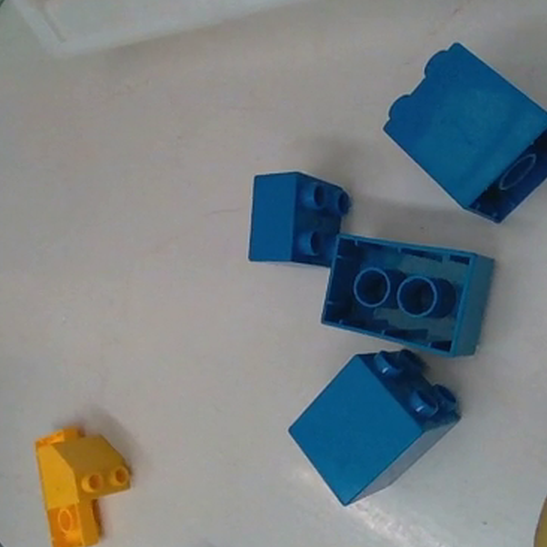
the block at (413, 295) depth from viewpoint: 19.0 centimeters
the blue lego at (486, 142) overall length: 4.8 centimeters
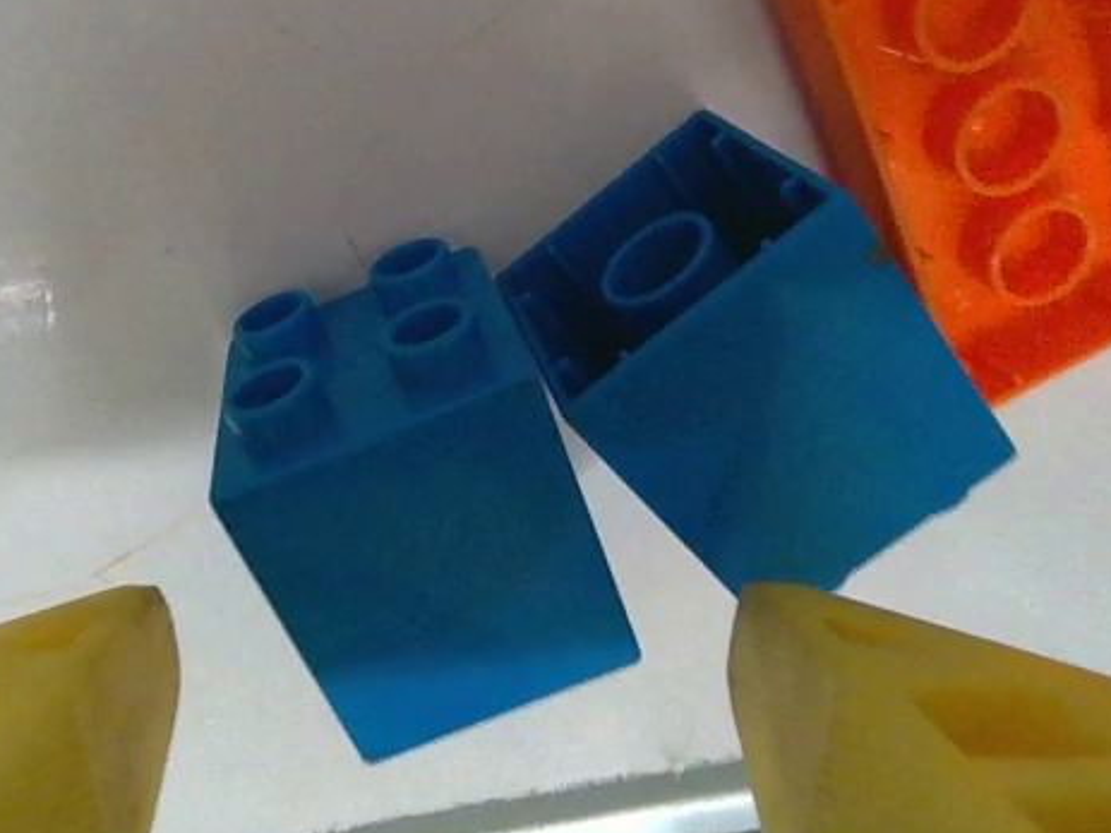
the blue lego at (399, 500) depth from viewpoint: 8.7 centimeters
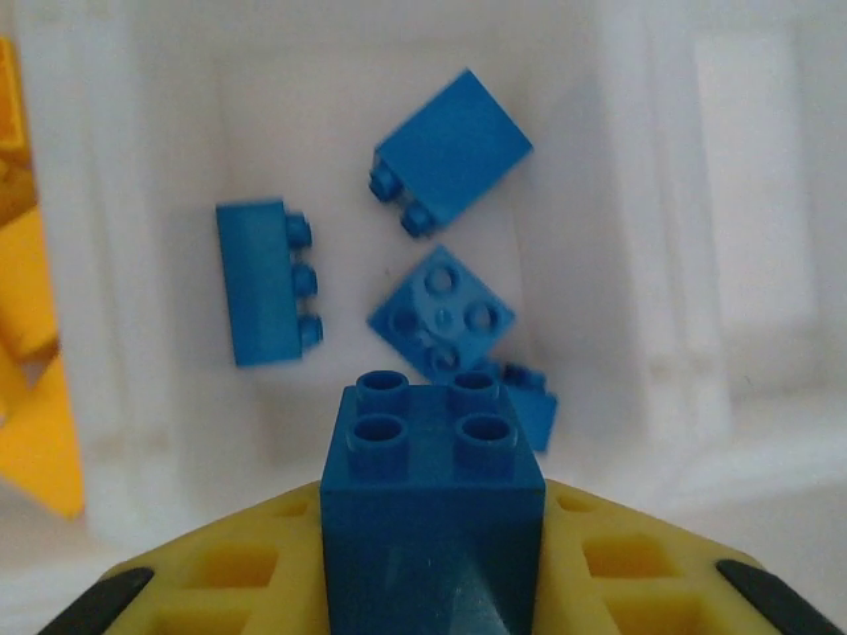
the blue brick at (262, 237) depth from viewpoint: 14.9 centimeters
